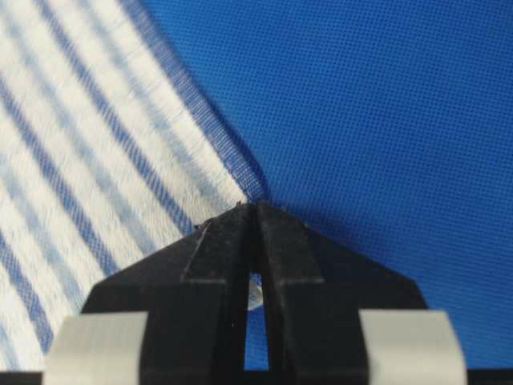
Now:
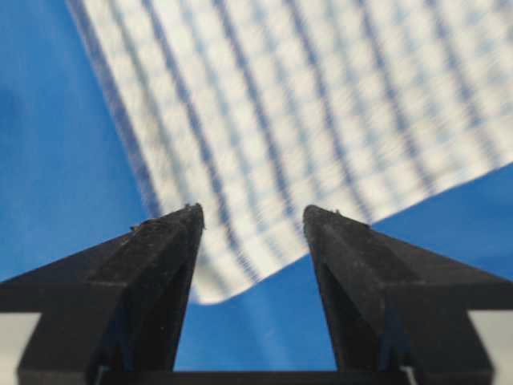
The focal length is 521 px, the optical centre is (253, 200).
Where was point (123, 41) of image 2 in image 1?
out of view
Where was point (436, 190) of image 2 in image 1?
out of view
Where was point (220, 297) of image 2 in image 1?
out of view
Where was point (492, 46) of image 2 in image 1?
out of view
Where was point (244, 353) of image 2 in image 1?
out of view
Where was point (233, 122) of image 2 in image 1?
out of view
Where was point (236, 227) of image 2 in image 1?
out of view
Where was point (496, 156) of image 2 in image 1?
out of view
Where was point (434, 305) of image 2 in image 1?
on the gripper
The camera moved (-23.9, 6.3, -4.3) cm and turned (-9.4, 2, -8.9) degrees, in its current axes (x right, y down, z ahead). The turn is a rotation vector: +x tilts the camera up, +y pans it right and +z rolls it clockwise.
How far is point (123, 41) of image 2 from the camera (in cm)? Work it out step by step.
In image 1: out of view, so can't triangulate
Depth by eye ≈ 21.3 cm
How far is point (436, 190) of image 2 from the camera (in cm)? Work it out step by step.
In image 1: out of view, so can't triangulate
Depth by eye ≈ 21.4 cm
